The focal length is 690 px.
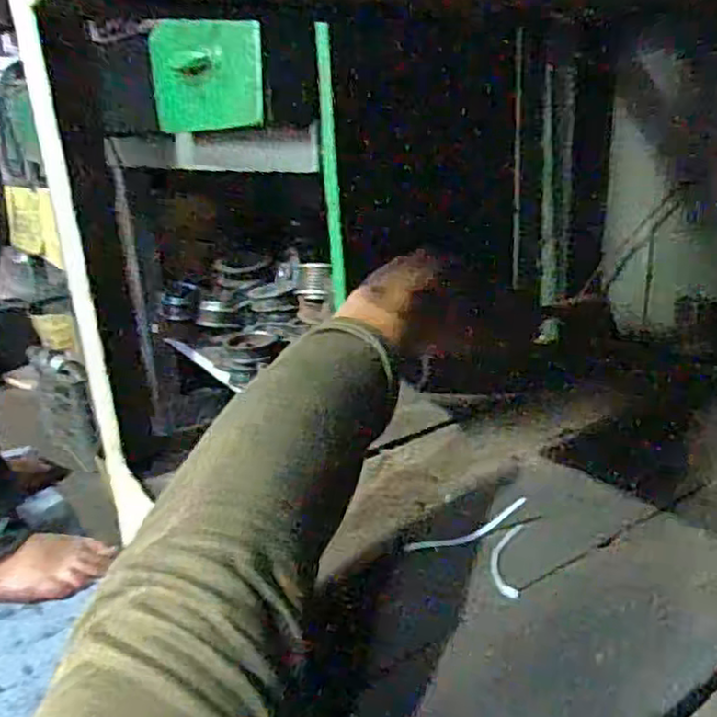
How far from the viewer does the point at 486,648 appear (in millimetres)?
309

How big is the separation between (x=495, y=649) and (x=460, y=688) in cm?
3.0

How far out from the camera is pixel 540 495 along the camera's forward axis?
43.8 cm

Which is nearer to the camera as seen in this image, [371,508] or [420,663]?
[420,663]

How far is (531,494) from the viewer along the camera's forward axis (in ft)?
1.440

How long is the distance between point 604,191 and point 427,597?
18.98 inches

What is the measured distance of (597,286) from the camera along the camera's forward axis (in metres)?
0.697

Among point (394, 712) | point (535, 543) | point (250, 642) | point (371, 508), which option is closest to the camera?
point (250, 642)

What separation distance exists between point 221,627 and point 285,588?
0.035 metres

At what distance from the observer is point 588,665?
0.299 metres

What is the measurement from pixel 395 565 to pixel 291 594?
0.116 m

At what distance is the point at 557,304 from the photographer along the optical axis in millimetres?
714

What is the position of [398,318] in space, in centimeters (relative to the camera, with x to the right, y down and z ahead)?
(2.5, -2.5, 43.9)

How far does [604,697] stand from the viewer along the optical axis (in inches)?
11.16

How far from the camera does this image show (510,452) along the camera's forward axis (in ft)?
1.668

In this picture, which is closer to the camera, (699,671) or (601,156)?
(699,671)

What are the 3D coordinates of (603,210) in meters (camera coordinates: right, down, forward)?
(0.240, -0.145, 0.678)

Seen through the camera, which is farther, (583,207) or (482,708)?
(583,207)

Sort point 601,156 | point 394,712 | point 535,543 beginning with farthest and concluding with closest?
point 601,156 > point 535,543 > point 394,712

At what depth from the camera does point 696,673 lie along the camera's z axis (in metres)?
0.291

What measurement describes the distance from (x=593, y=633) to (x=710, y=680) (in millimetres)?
49

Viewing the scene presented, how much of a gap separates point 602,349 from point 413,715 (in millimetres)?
507

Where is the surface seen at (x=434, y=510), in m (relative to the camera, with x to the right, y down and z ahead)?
(0.048, 0.097, 0.440)
